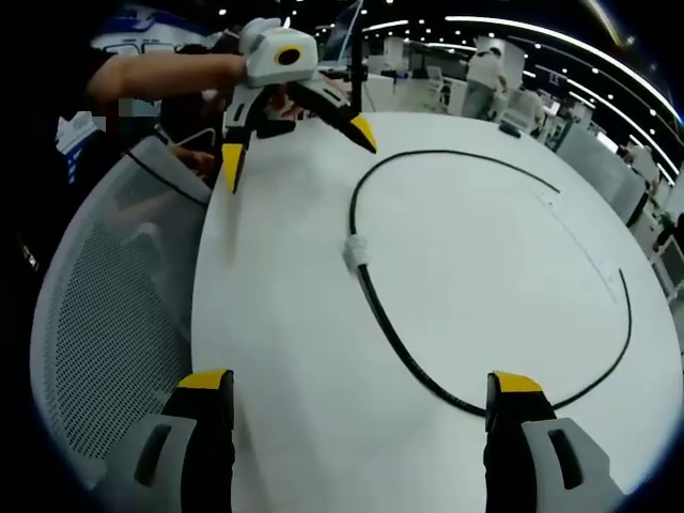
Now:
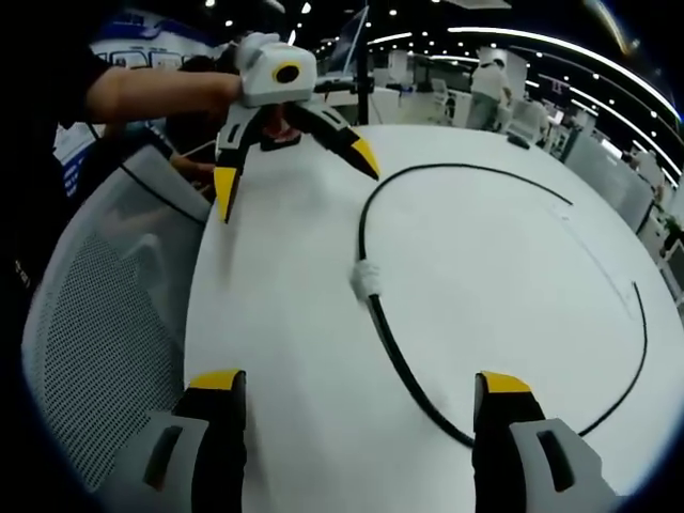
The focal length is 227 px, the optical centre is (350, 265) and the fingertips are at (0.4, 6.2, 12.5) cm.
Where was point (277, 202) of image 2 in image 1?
[275, 186]
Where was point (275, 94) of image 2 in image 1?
[277, 75]
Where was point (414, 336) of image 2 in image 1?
[405, 311]
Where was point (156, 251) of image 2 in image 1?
[155, 239]
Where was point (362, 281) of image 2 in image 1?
[352, 253]
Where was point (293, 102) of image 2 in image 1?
[295, 81]
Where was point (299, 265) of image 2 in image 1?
[297, 241]
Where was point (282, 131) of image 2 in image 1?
[285, 109]
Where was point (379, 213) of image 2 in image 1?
[371, 195]
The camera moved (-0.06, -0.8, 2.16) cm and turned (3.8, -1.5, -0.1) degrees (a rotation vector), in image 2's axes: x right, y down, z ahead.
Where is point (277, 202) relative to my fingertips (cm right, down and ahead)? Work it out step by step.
In image 1: (275, 186)
Lens distortion: small
Without the rotation = (275, 186) rotated by (-3.8, 1.5, 0.1) degrees = (283, 203)
Shift in x = 283 - 277 = 6 px, too small to triangulate
Depth ≈ 29.3 cm
Right of the camera ≈ -10.0 cm
Down from the camera ≈ -8.6 cm
Offset = (right, down, depth) - fingertips = (-10.0, -8.6, 29.3) - (0.4, 6.2, 12.5) = (-10.4, -14.8, 16.8) cm
Would the fingertips close on that exact spot? no
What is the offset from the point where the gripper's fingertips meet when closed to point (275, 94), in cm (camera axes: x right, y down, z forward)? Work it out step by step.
In image 1: (277, 75)
Lens distortion: too large to triangulate
Depth ≈ 16.9 cm
Right of the camera ≈ -7.4 cm
Down from the camera ≈ -16.9 cm
Offset = (right, down, depth) - fingertips = (-7.4, -16.9, 16.9) - (0.4, 6.2, 12.5) = (-7.8, -23.1, 4.4) cm
Would the fingertips close on that exact spot? no
